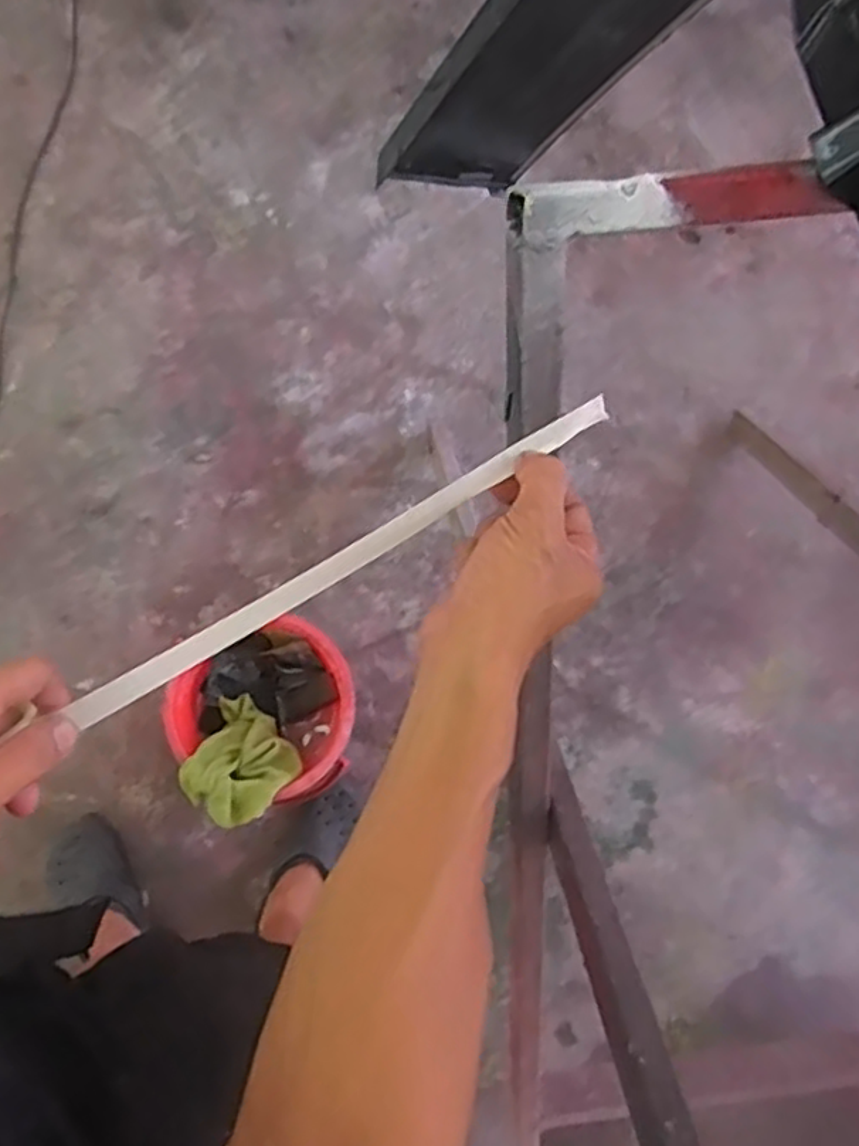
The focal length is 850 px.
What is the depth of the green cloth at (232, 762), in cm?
112.7
